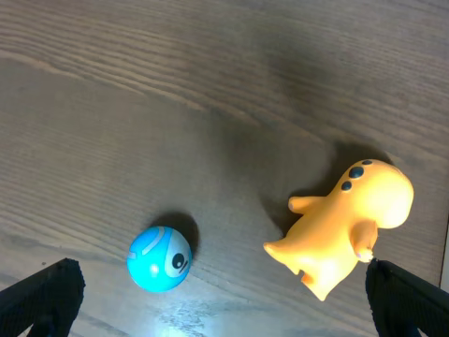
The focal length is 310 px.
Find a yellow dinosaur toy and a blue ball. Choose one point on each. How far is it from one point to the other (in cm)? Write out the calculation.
Yellow dinosaur toy: pixel (329, 239), depth ≈ 25.7 cm
Blue ball: pixel (159, 256), depth ≈ 26.1 cm
Difference in the image plane ≈ 14.6 cm
Depth difference = 26.1 − 25.7 = 0.4 cm
Straight-line distance = √(difference in the image plane² + depth difference²) = √(14.6² + 0.4²) = 14.6 cm
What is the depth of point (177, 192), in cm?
33.0
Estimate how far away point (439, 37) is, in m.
0.352
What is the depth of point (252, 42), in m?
0.360
